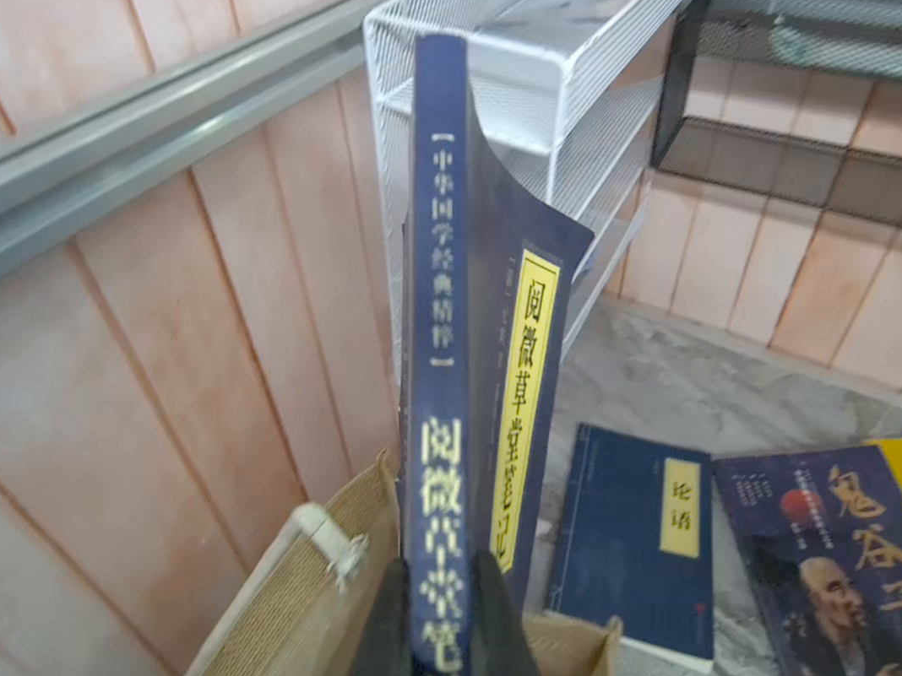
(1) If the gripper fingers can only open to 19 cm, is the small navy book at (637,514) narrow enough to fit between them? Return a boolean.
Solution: True
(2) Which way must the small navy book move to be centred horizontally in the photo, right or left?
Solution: Left.
